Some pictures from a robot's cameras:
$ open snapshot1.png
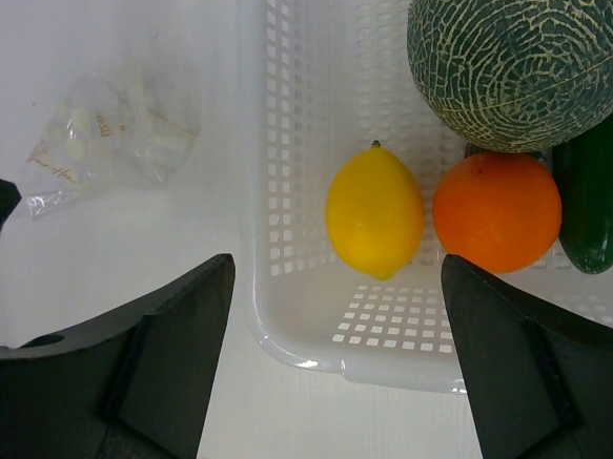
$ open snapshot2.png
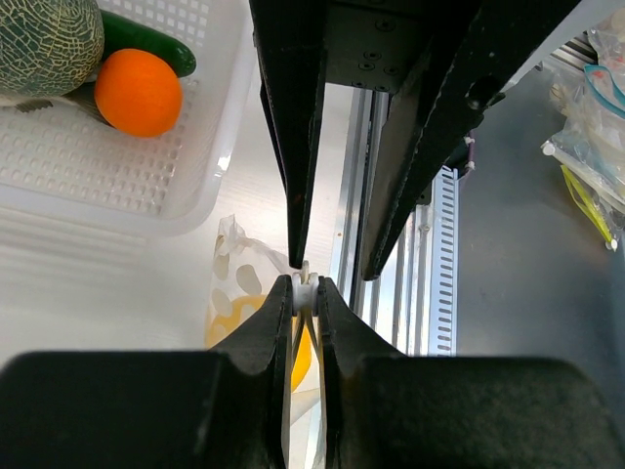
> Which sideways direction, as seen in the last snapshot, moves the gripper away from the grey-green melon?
right
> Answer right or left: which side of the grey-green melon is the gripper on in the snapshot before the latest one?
left
